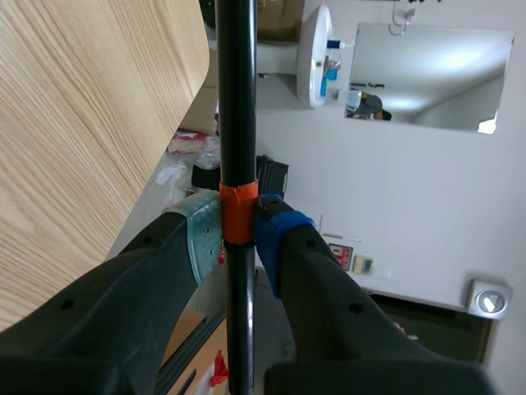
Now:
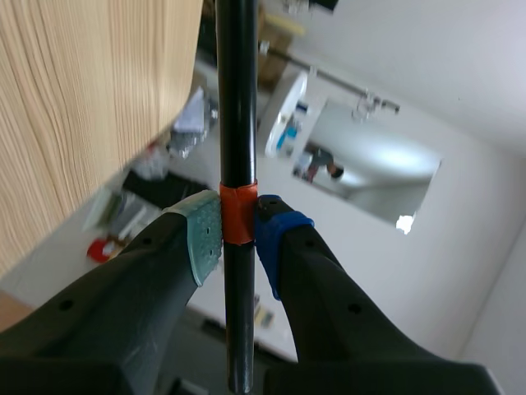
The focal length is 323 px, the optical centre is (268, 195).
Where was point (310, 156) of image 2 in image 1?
[358, 93]
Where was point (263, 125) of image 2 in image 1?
[300, 78]
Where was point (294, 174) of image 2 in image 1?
[348, 116]
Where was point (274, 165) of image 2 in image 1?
[324, 115]
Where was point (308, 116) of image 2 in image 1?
[343, 51]
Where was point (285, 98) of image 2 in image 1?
[313, 42]
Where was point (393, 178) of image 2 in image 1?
[458, 83]
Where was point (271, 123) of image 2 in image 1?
[307, 73]
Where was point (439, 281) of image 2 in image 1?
out of view
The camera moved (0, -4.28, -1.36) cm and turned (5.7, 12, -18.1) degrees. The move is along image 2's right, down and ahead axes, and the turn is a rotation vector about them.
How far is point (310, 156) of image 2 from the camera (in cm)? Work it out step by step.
Same point in image 1: (358, 93)
Lens distortion: small
With the camera's turn undone = (358, 93) rotated by (-5.7, -12, 18.1) degrees = (308, 151)
Shift in y = 151 − 156 = -5 px, too small to triangulate
Estimated depth ≈ 226.8 cm
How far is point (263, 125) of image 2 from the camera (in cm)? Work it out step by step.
Same point in image 1: (300, 78)
Lens distortion: small
With the camera's turn undone = (300, 78) rotated by (-5.7, -12, 18.1) degrees = (262, 118)
Shift in y = 118 − 125 = -7 px, too small to triangulate
Estimated depth ≈ 197.5 cm
